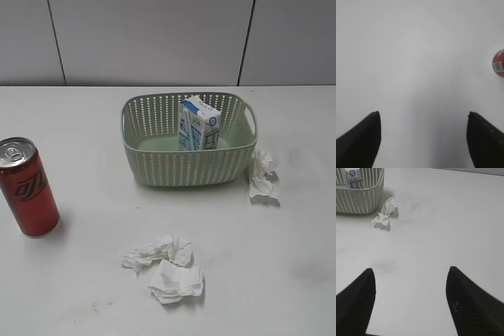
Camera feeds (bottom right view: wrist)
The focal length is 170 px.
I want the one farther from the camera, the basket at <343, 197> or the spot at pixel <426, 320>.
the basket at <343, 197>

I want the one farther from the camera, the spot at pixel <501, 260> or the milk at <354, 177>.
the milk at <354, 177>

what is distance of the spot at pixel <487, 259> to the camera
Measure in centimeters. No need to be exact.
38 cm

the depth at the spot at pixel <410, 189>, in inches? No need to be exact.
22 in

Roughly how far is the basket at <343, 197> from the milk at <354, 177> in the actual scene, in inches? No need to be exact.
4 in

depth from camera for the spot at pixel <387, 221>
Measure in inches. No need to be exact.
17 in

